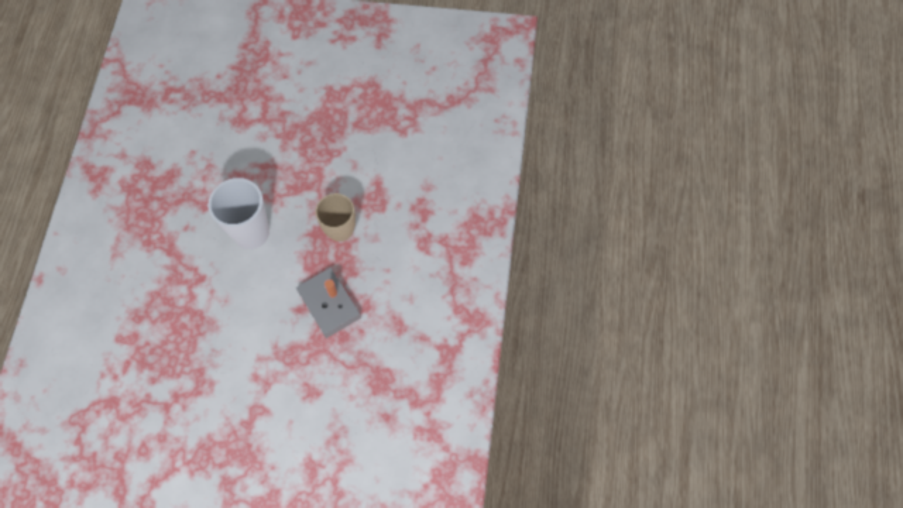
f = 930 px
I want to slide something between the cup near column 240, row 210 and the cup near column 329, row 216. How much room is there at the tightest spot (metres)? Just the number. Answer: 0.064
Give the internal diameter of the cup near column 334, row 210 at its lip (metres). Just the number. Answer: 0.046
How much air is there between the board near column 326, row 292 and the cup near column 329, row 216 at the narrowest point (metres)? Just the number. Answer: 0.040
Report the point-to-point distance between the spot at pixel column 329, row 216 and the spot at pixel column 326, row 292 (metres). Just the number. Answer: 0.111
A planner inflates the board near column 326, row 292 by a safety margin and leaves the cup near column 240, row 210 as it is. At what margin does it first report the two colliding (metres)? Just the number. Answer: 0.083
